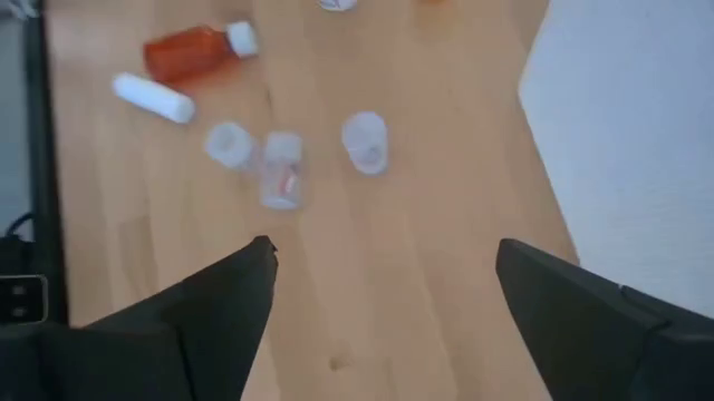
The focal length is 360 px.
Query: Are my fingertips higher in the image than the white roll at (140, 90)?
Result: No.
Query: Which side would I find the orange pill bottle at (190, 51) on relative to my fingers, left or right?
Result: For the orange pill bottle at (190, 51), it's left.
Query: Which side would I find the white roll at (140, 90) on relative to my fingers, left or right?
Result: For the white roll at (140, 90), it's left.
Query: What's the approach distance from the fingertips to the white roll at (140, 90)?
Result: Roughly 25.6 centimeters ahead of the tips.
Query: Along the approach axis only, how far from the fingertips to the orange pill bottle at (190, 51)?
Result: Looks like 27.1 centimeters.
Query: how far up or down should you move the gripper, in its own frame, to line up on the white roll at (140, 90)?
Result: It's 3.3 centimeters up.
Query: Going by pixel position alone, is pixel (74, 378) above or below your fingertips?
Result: In the picture, pixel (74, 378) is below the fingertips.
